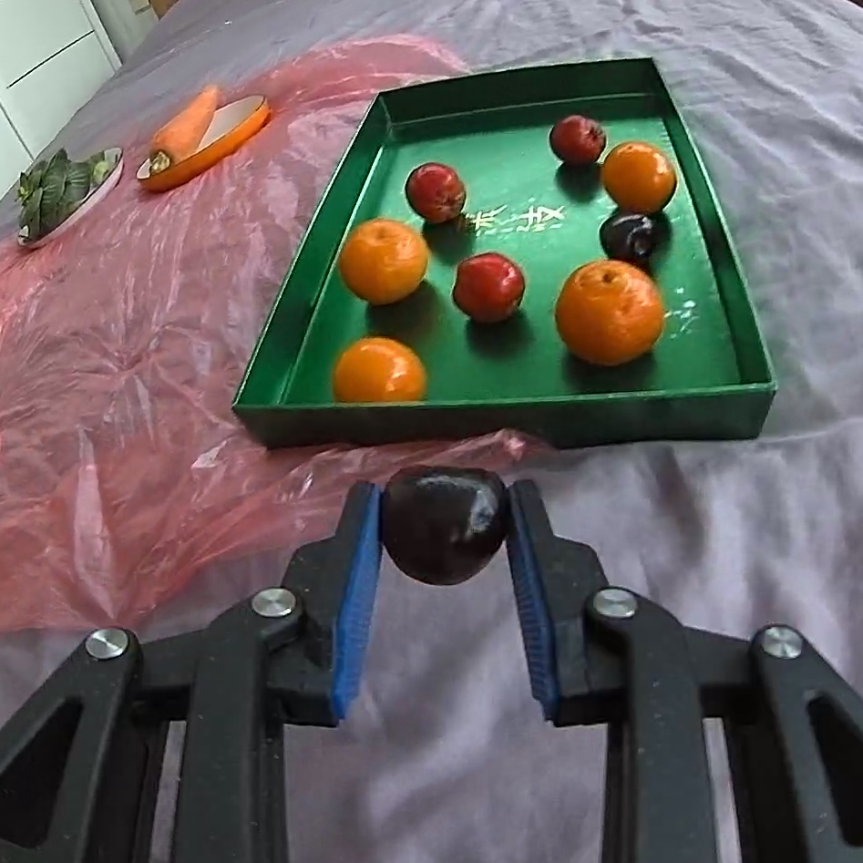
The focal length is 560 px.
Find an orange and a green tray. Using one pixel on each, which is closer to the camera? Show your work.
Orange: pixel (607, 309), depth ≈ 21.2 cm
Green tray: pixel (476, 383), depth ≈ 24.3 cm
Compare the depths: 21.2 < 24.3
Closer: orange
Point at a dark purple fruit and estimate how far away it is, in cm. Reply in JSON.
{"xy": [446, 518], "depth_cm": 10.9}
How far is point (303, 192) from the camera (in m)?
0.380
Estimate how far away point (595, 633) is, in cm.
7.1
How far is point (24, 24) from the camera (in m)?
1.180
